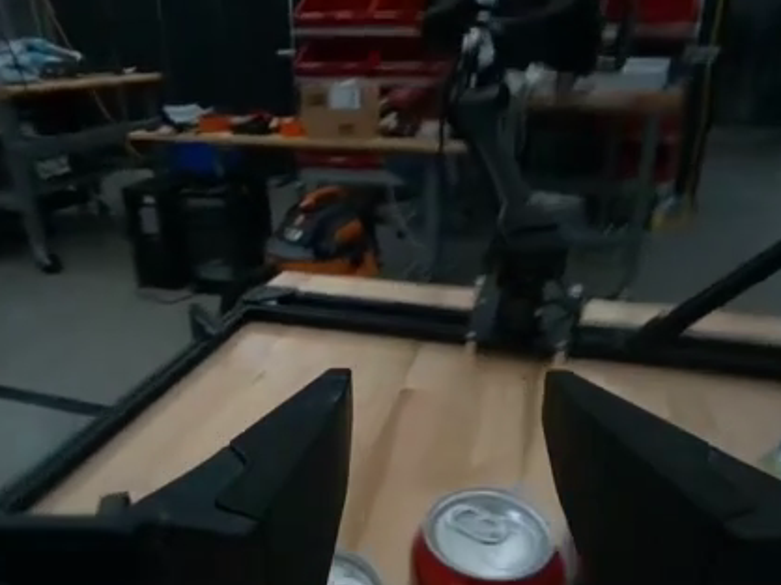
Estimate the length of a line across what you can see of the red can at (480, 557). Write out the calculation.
True size ≈ 6.0 cm
Opposite edges: (413, 557), (559, 557)
Size in pixels = 559 - 413 = 146 px
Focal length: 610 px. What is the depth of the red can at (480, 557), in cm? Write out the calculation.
Depth = focal length · true size / size in pixels = 610 · 6.0 / 146 = 25.1 cm
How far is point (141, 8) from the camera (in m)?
4.098
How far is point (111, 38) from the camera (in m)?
4.188
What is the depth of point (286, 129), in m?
2.890
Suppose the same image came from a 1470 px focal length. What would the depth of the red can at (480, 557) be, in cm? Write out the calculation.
Depth = focal length · true size / size in pixels = 1470 · 6.0 / 146 = 60.4 cm
